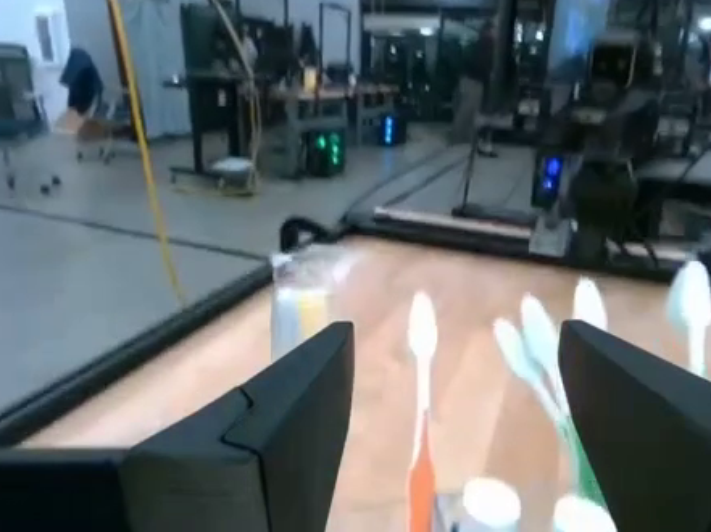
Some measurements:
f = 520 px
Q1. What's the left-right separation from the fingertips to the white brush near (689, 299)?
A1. 11.9 cm to the right

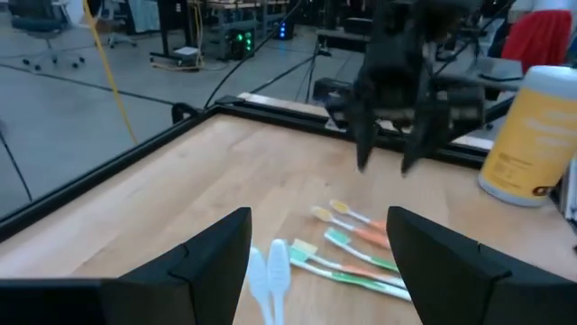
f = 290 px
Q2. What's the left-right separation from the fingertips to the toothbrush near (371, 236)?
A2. 10.1 cm to the right

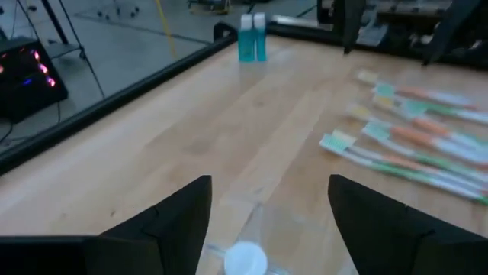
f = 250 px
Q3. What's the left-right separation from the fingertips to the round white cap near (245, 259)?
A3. 1.1 cm to the left

